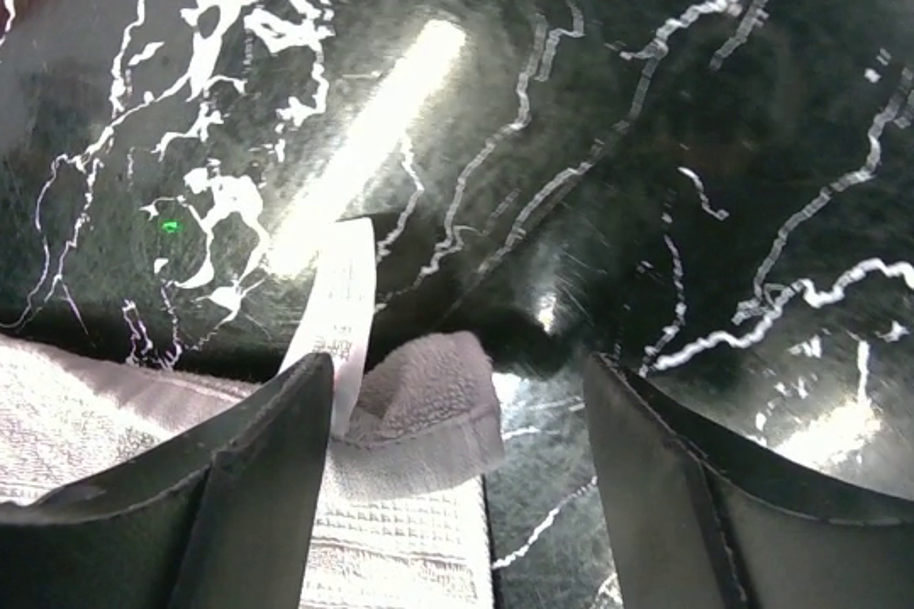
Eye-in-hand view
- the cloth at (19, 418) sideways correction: 0.15 m to the left
